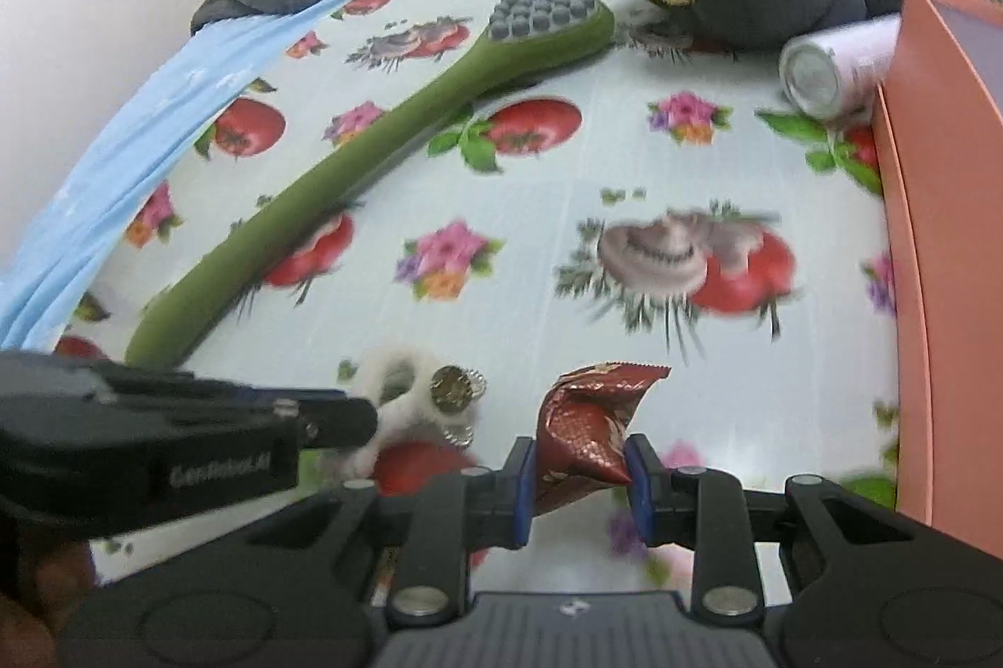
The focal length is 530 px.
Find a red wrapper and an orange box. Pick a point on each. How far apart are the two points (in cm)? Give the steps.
Red wrapper: at (586, 410), depth ≈ 16.0 cm
Orange box: at (986, 95), depth ≈ 14.4 cm
Offset across the image ≈ 19.3 cm
Depth offset = 16.0 - 14.4 = 1.6 cm
Straight-line distance = √(offset across the image² + depth offset²) = √(19.3² + 1.6²) = 19.4 cm
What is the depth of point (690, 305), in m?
0.250
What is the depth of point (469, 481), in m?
0.104
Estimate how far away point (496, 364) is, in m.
0.242
